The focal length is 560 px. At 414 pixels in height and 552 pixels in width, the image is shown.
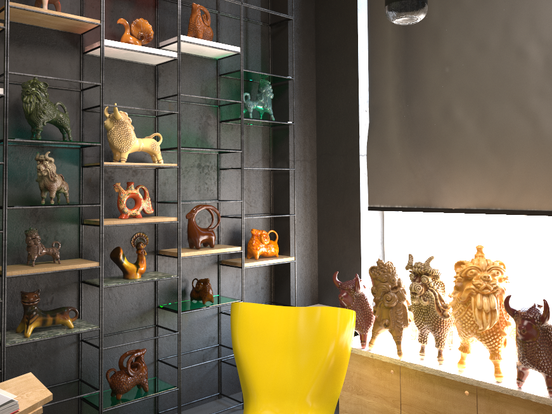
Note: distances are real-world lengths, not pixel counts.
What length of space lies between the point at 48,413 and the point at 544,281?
299 centimetres

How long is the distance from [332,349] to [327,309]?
19 cm

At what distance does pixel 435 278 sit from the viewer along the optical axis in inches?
117

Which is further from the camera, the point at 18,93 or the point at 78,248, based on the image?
the point at 78,248

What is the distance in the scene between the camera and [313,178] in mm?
4386

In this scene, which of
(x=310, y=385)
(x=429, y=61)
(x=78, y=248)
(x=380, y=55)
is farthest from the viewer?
(x=380, y=55)

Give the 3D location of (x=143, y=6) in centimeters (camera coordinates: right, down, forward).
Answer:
(-86, -129, 356)

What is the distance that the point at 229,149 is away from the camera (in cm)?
372

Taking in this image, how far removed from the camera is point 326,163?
433 centimetres

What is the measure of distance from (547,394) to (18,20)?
3.25m

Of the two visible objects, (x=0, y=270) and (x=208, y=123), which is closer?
(x=0, y=270)

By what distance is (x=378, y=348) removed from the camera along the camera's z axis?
3328mm

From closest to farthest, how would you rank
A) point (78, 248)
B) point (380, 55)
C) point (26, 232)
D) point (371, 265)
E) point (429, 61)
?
point (26, 232) → point (78, 248) → point (429, 61) → point (380, 55) → point (371, 265)

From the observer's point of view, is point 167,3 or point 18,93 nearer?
point 18,93

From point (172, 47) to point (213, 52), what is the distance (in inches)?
11.5

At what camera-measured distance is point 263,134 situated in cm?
427

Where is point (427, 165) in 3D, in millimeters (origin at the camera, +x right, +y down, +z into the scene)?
(995, -274, 3644)

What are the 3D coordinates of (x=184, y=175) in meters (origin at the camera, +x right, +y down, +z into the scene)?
(-0.62, -0.21, 3.80)

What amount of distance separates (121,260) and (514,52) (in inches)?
102

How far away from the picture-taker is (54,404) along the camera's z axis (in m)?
3.00

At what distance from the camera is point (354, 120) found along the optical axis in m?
4.11

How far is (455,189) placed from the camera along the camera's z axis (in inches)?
138

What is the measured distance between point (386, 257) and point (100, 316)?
2140mm
